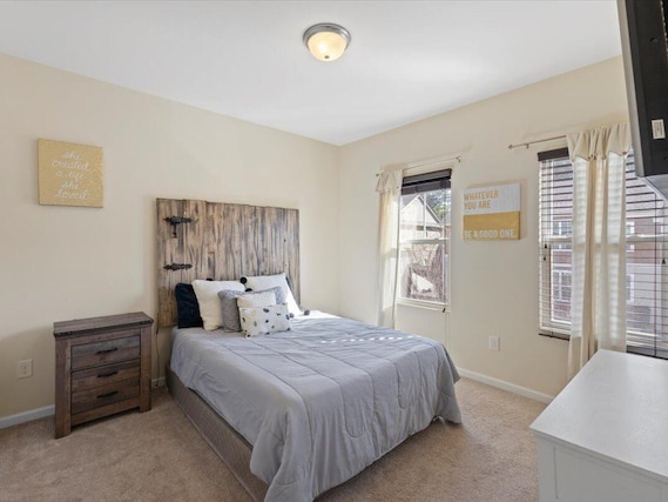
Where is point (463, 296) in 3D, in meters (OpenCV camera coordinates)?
(1.22, 0.43, 3.26)

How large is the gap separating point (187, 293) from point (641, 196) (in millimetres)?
3545

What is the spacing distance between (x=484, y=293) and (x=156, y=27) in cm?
318

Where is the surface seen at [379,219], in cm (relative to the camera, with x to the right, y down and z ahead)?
(52, -37, 394)

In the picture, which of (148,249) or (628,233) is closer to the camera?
(628,233)

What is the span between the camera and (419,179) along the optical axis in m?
3.58

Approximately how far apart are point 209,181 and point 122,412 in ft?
6.83

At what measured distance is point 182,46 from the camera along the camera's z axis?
226 cm

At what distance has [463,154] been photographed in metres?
3.24

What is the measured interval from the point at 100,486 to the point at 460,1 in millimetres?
3250

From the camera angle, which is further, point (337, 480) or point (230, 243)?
point (230, 243)

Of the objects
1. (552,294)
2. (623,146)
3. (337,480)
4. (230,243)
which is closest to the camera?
(337,480)

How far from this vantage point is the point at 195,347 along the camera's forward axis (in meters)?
2.45

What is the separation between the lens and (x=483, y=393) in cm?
294

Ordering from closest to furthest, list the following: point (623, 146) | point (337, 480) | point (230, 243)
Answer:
point (337, 480) → point (623, 146) → point (230, 243)

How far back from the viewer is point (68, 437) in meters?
2.21

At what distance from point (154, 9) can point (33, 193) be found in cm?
160

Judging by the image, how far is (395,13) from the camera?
195 cm

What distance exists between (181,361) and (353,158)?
3010 mm

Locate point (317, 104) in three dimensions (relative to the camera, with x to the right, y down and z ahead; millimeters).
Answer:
(-157, -1365, 3166)

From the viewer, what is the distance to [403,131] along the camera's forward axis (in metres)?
3.75

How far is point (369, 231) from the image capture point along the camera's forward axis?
413 centimetres

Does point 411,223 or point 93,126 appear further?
point 411,223
